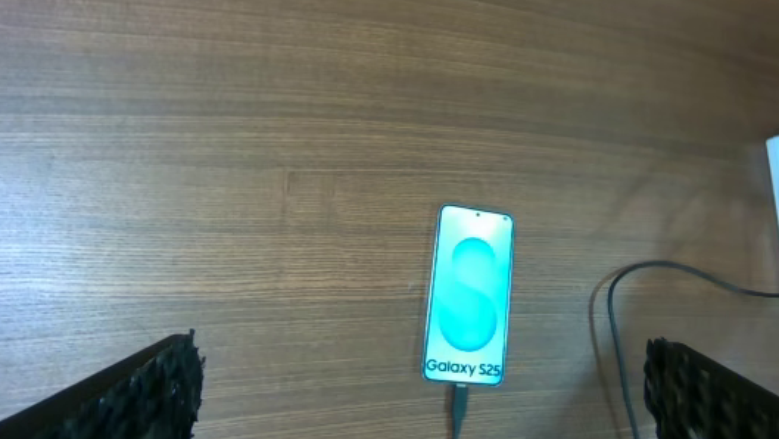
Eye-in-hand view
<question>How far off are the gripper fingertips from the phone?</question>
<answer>31.8 cm.</answer>
